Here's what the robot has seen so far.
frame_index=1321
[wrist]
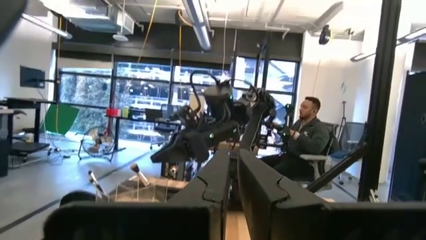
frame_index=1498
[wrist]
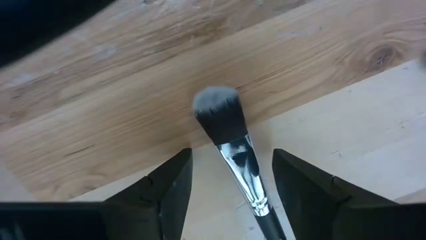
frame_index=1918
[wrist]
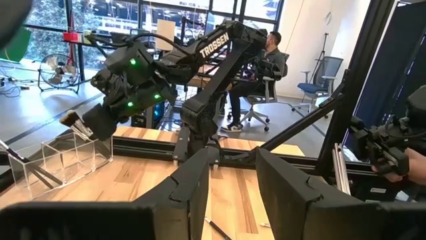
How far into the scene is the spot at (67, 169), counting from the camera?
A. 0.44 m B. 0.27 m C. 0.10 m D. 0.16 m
A
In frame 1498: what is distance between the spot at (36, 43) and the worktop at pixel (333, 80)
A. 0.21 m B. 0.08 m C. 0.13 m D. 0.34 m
C
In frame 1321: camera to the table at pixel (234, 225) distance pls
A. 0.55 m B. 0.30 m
A
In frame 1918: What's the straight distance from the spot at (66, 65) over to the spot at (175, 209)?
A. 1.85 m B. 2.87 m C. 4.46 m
C
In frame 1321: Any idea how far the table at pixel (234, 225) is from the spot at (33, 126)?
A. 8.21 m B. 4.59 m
B
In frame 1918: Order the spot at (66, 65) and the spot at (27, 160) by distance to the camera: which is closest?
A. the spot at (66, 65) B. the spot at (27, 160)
B
